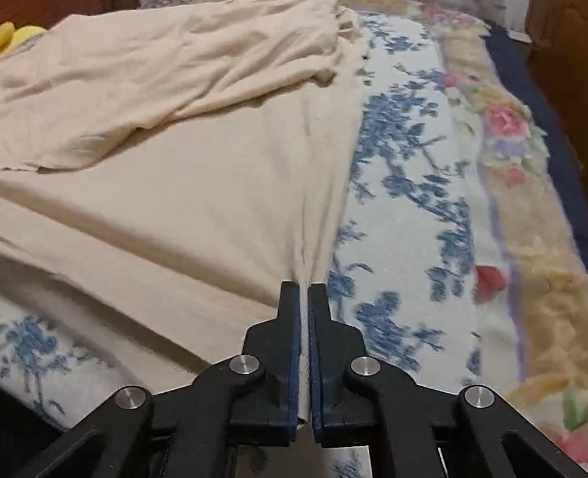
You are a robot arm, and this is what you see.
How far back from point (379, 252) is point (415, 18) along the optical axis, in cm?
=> 91cm
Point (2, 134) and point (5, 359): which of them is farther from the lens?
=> point (2, 134)
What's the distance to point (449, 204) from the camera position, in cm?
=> 20cm
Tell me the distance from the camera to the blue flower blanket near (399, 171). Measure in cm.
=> 21cm
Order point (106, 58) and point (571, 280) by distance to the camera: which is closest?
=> point (106, 58)
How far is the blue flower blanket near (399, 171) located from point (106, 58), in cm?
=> 32cm
